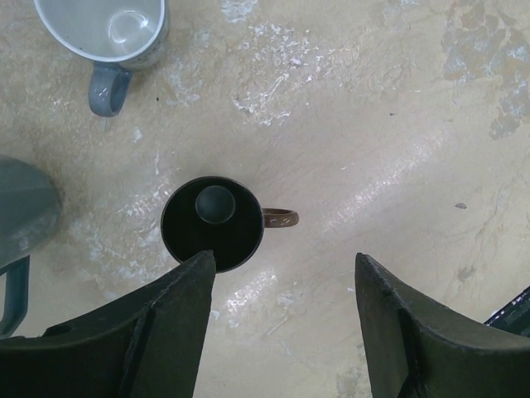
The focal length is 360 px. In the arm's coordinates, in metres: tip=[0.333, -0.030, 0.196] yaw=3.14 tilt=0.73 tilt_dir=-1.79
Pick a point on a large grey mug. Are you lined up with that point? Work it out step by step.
Large grey mug: pixel (4, 203)
Going straight down, the gripper lands at: (263, 219)
Gap right in the image ≈ -0.148 m
Gap up in the image ≈ 0.016 m
Image right, in the arm's axes = (cos(yaw), sin(yaw)) = (cos(3.14), sin(3.14)) = (-1.000, 0.002)
Image up, in the arm's axes = (-sin(yaw), cos(yaw)) = (-0.002, -1.000)
Move = gap right × image right + gap up × image up = -0.148 × (-1.000, 0.002) + 0.016 × (-0.002, -1.000) = (0.148, -0.016) m
Target = tip + move = (0.333, -0.030) + (0.148, -0.016) = (0.481, -0.046) m
Distance to move = √(0.148² + (-0.016)²) = 0.149 m
Lined up (within 0.02 m)? 0.149 ≥ 0.02, so no
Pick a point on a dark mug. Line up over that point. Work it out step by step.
Dark mug: pixel (216, 220)
Going straight down, the gripper lands at: (263, 219)
Gap right in the image ≈ -0.032 m
Gap up in the image ≈ -0.003 m
Image right, in the arm's axes = (cos(yaw), sin(yaw)) = (cos(3.14), sin(3.14)) = (-1.000, 0.002)
Image up, in the arm's axes = (-sin(yaw), cos(yaw)) = (-0.002, -1.000)
Move = gap right × image right + gap up × image up = -0.032 × (-1.000, 0.002) + (-0.003) × (-0.002, -1.000) = (0.032, 0.003) m
Target = tip + move = (0.333, -0.030) + (0.032, 0.003) = (0.365, -0.027) m
Distance to move = √(0.032² + 0.003²) = 0.032 m
Lined up before the move (within 0.02 m)? 0.032 ≥ 0.02, so no
